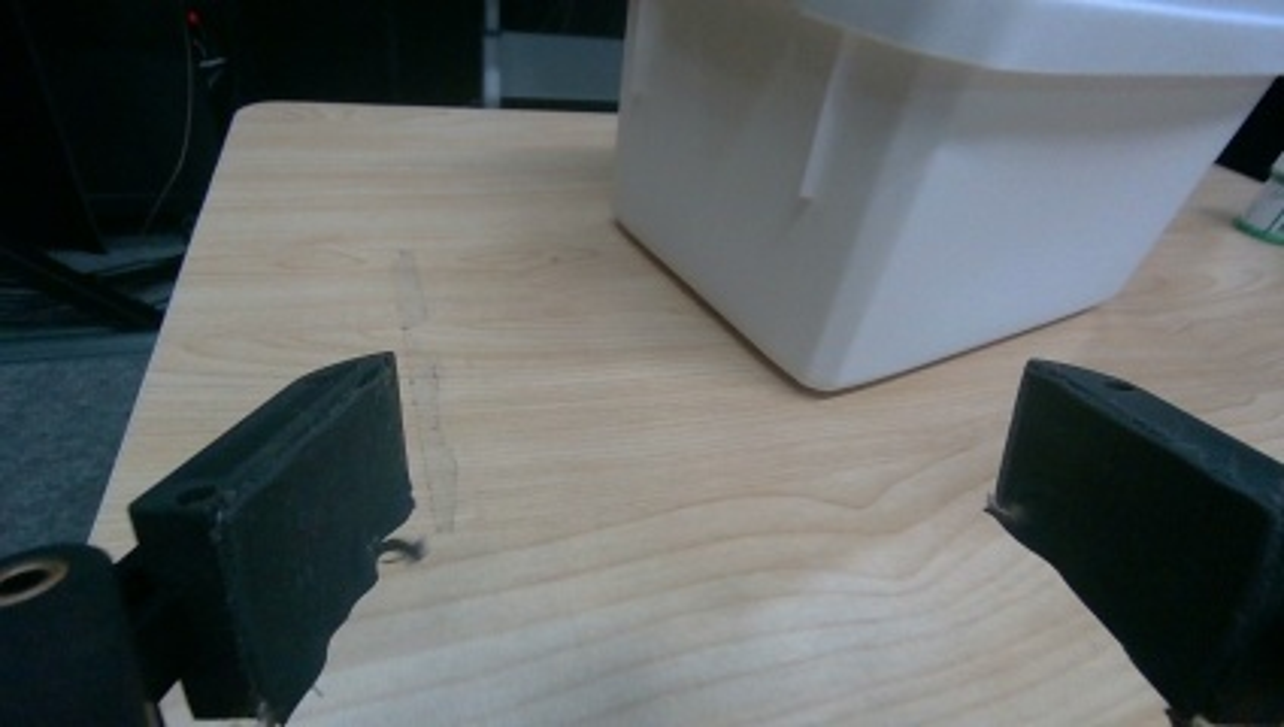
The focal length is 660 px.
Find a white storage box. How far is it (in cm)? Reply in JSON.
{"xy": [916, 165], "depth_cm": 18.0}
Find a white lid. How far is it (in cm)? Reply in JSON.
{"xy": [1037, 37], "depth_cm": 15.3}
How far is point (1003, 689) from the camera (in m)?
0.16
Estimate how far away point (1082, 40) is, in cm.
16.2
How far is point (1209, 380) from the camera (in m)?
0.28
